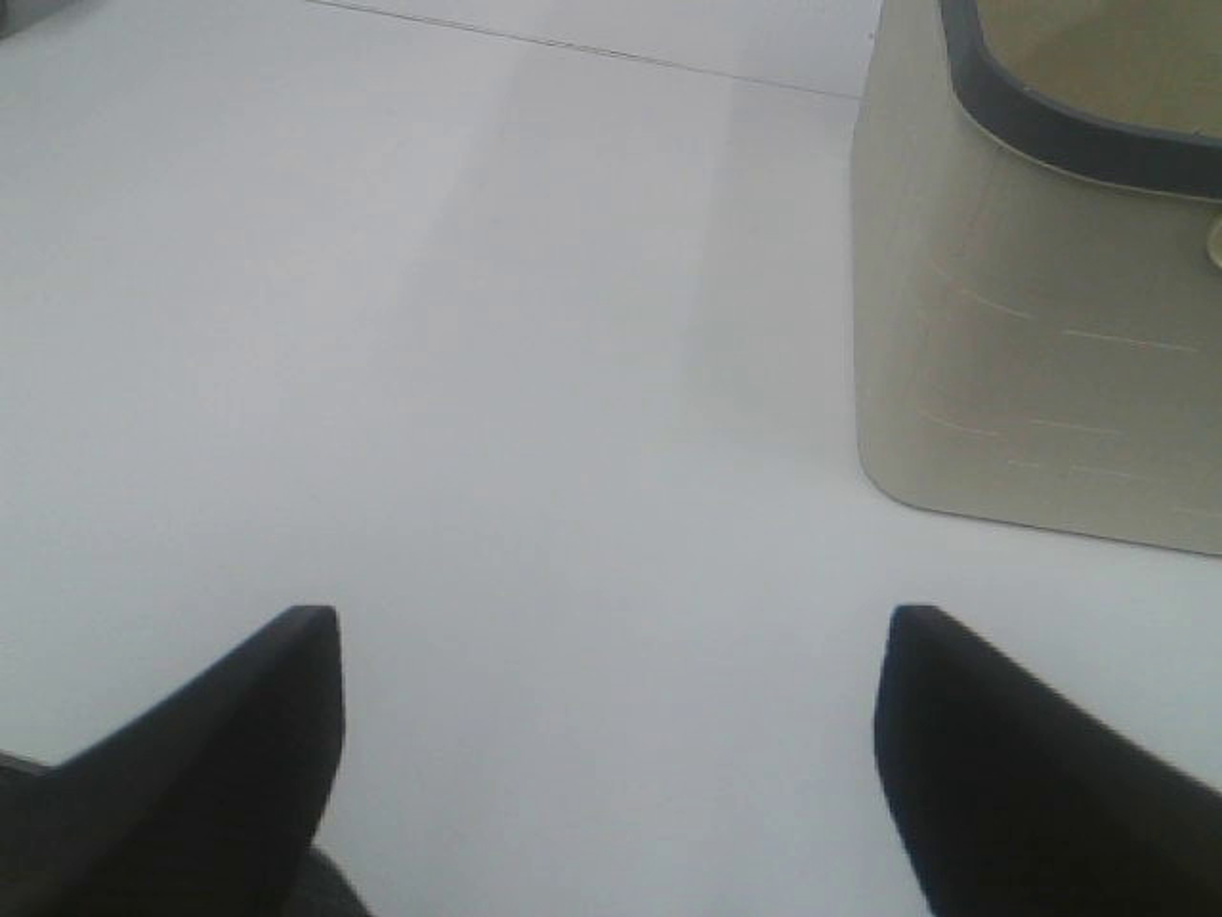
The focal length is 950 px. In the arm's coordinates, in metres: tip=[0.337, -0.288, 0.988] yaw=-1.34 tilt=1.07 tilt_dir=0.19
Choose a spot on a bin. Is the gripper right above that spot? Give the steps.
Bin: at (1032, 344)
Spot straight below the gripper: below the image
Error right in the image ≈ 0.174 m
Error up in the image ≈ 0.202 m
Image right, in the arm's axes = (cos(yaw), sin(yaw)) = (cos(-1.34), sin(-1.34)) = (0.229, -0.973)
Image up, in the arm's axes = (-sin(yaw), cos(yaw)) = (0.973, 0.229)
Move = error right * image right + error up * image up = 0.174 * (0.229, -0.973) + 0.202 * (0.973, 0.229) = (0.236, -0.123) m
New position = tip + move = (0.337, -0.288) + (0.236, -0.123) = (0.573, -0.411) m
Distance to move = sqrt(0.236^2 + (-0.123)^2) = 0.266 m
Lined up (within 0.02 m)? 0.266 >= 0.02, so no
